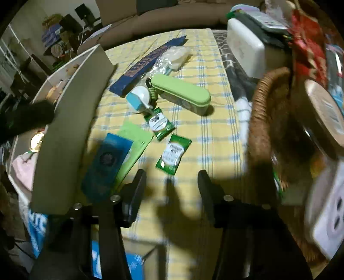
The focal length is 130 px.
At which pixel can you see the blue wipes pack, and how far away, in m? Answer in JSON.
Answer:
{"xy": [107, 161], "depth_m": 0.214}

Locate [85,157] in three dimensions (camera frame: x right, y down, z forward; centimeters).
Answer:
(-17.4, 3.6, 23.2)

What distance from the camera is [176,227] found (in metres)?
0.151

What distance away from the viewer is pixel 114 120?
253 millimetres

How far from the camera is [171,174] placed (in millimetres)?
184

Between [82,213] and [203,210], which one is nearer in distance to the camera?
[82,213]

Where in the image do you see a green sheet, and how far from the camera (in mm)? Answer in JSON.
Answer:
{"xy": [133, 140], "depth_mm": 223}

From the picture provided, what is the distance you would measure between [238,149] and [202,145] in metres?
0.056

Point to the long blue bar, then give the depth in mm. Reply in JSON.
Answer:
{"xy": [148, 64], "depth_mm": 292}

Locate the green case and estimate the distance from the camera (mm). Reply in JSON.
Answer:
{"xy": [185, 94], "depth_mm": 190}

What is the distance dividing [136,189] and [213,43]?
0.422 m

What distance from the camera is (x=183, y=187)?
17.4 cm

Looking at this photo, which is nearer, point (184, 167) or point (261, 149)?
point (261, 149)

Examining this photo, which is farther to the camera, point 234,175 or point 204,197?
point 234,175

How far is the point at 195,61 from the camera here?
0.919 ft

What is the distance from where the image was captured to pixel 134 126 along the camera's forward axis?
0.235 m

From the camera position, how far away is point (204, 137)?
0.196m

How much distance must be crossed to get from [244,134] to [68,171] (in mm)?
316

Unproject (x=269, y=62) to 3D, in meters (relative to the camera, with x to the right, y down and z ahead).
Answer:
(0.182, -0.142, 0.163)

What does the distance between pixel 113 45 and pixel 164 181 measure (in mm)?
1161

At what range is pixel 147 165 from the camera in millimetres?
199
